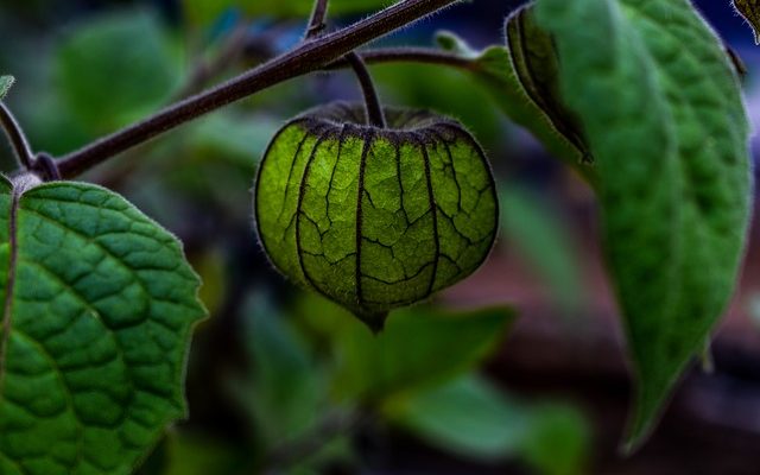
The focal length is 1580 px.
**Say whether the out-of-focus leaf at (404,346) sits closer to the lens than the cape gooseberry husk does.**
No

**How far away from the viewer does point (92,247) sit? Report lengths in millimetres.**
184

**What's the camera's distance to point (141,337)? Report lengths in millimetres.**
181

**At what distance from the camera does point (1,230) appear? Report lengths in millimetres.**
184

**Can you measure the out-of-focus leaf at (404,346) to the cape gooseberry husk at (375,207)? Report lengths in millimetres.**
121

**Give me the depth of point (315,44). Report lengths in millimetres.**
202

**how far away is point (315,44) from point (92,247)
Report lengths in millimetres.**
40

